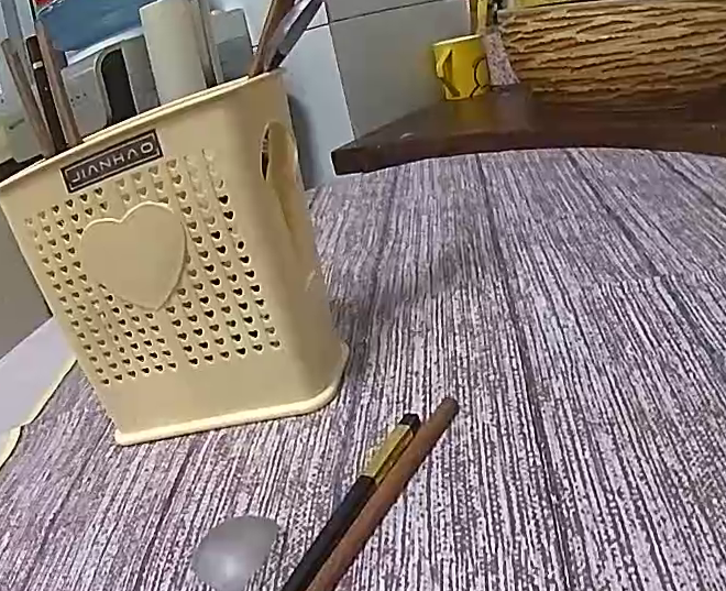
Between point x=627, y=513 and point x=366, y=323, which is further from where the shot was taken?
point x=366, y=323
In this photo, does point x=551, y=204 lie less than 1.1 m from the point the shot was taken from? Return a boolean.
True
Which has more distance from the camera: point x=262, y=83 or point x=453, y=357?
point x=453, y=357
